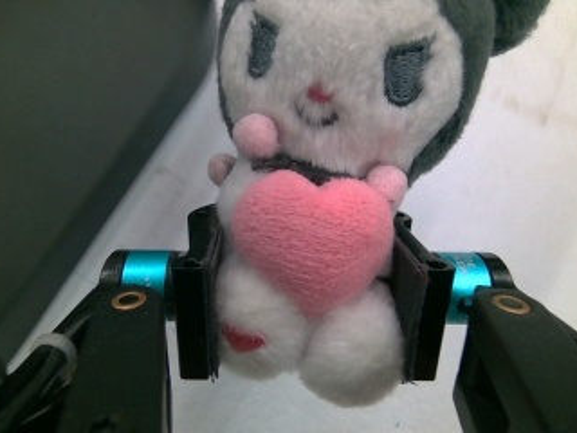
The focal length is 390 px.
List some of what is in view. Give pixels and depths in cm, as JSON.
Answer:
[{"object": "plush toy", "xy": [309, 224], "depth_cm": 7.6}]

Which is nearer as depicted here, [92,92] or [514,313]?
[514,313]

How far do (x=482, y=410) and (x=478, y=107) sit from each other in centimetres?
17.8

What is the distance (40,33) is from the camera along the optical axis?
19.7 cm

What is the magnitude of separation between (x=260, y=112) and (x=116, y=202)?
0.382 feet

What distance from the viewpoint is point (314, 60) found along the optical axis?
7.7 cm

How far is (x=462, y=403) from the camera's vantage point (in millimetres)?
76

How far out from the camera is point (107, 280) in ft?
0.26

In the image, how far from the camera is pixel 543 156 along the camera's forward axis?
206mm

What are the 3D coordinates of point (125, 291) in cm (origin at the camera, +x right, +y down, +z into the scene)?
(-3.1, 1.4, 7.2)

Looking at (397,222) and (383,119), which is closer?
(383,119)

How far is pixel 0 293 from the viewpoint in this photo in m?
0.16

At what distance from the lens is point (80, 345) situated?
6.6 cm

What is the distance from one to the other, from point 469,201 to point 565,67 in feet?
0.33

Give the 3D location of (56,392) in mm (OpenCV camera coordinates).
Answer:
(-36, 27, 57)

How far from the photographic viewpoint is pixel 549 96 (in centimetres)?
21.6

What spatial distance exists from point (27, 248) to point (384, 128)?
16.7 centimetres

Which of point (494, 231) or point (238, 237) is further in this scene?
point (494, 231)
